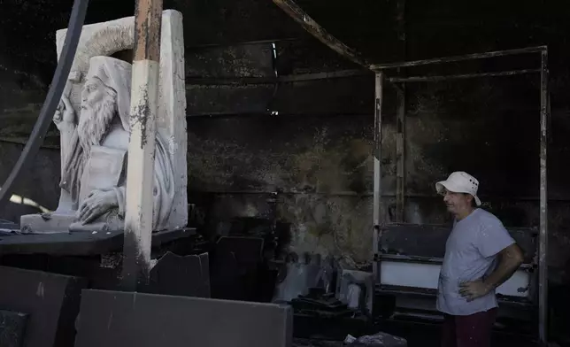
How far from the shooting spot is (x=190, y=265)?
104 inches

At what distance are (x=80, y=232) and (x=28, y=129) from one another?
3.83 metres

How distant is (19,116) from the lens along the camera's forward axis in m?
5.80

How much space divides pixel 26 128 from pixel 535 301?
533cm

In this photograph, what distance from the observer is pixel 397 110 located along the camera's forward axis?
213 inches

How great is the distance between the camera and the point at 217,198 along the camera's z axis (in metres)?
6.42

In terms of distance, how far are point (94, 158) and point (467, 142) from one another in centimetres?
375

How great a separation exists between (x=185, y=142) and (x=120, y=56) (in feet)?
2.56

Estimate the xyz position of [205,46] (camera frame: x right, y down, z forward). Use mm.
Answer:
(-997, -1599, 6543)

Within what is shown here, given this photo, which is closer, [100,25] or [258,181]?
[100,25]

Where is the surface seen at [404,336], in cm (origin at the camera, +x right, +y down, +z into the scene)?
(100, 137, 435)

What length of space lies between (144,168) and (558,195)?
13.8ft

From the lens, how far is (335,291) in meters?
5.50

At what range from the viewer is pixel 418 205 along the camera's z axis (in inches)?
215

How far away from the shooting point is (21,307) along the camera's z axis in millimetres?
2232

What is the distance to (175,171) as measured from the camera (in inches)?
114

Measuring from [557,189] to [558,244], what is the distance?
0.52 m

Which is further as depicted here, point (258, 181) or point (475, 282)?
point (258, 181)

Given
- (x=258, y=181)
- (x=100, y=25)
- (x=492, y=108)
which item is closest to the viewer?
(x=100, y=25)

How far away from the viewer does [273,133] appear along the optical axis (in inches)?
242

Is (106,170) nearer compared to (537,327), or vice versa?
(106,170)

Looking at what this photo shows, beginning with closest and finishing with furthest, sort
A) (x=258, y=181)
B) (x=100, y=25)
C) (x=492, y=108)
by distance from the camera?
(x=100, y=25) < (x=492, y=108) < (x=258, y=181)

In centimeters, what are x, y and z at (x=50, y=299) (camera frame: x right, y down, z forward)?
(-98, 53, 217)
